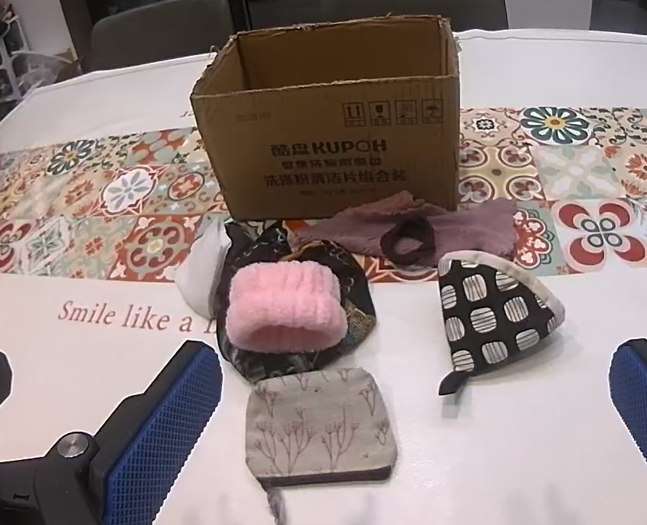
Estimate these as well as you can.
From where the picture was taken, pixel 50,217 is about 58.3 centimetres away.
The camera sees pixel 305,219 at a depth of 48.2 centimetres.
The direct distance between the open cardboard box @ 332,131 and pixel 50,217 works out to 44.3 centimetres.
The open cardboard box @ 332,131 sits 39.2 centimetres from the camera.
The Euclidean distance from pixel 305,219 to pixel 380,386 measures 20.2 centimetres.
